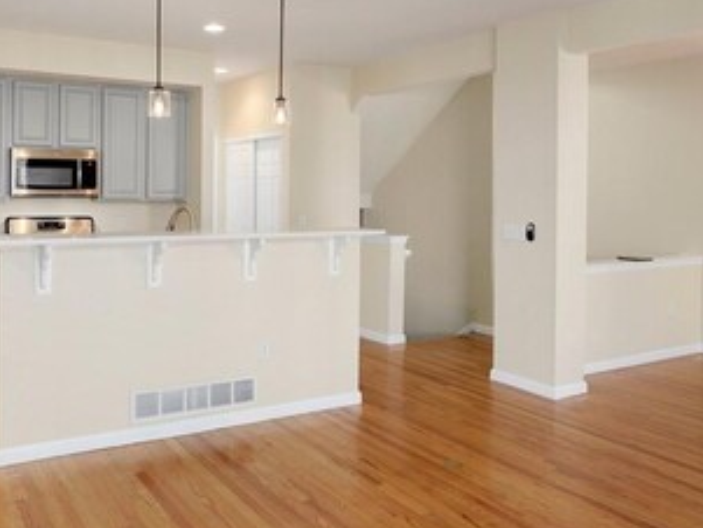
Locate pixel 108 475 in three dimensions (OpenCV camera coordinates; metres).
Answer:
(-1.23, 1.05, 3.57)

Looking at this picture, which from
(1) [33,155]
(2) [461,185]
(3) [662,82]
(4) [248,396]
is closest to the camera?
(4) [248,396]

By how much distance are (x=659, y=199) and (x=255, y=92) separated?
418 centimetres

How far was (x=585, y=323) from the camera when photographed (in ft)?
18.0

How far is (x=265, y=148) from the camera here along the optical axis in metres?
7.15

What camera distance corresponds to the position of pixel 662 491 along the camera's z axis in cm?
363

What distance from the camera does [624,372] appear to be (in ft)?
19.6

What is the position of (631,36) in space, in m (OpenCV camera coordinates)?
(1.81, -1.49, 4.57)

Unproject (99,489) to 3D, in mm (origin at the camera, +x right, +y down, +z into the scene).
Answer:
(-1211, 1063, 3395)

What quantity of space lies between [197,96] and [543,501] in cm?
446

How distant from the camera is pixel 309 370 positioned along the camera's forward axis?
15.4 feet

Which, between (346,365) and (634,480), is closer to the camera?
(634,480)

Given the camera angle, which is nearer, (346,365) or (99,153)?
(346,365)

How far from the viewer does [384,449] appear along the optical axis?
13.3ft

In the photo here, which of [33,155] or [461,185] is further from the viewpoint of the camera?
[461,185]

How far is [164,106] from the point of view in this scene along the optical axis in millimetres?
3985

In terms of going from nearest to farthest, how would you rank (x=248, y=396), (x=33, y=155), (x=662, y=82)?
(x=248, y=396), (x=33, y=155), (x=662, y=82)

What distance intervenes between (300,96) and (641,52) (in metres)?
3.10

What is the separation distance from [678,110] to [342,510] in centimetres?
532

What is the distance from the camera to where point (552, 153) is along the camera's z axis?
504 centimetres

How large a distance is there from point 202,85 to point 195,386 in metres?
3.03

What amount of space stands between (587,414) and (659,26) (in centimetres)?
252

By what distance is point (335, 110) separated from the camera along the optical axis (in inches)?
275
